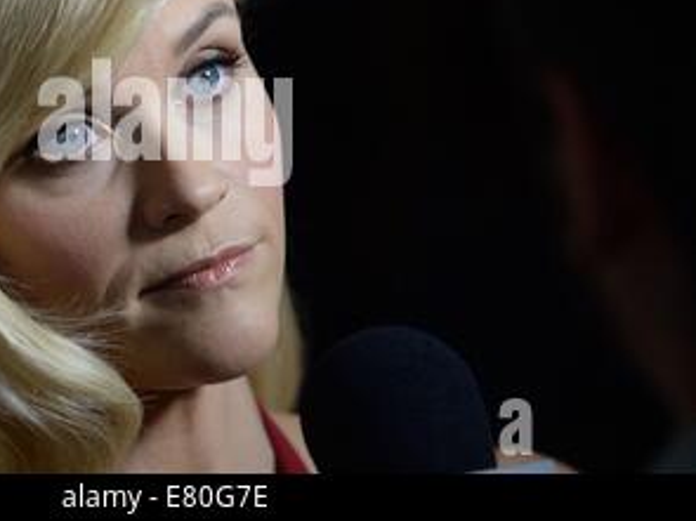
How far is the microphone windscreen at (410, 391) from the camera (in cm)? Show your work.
Edge pixels: (300, 414), (489, 414)
Real size ≈ 6.7 cm
Apparent size = 489 - 300 = 189 px
Focal length ≈ 6970 px
Distance from the camera = focal length · real size / apparent size = 6970 · 6.7 / 189 = 247.1 cm
